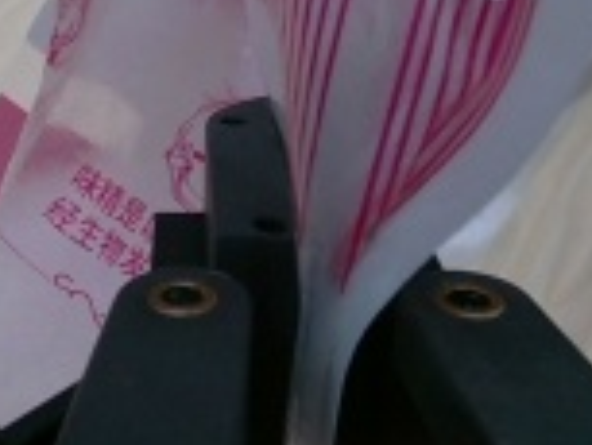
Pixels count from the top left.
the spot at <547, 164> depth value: 290 mm.
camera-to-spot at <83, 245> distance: 146 mm.
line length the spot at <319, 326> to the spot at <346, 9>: 32 mm.
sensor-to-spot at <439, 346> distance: 74 mm.
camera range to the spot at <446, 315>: 79 mm.
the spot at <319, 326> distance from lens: 87 mm.
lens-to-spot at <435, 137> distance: 77 mm.
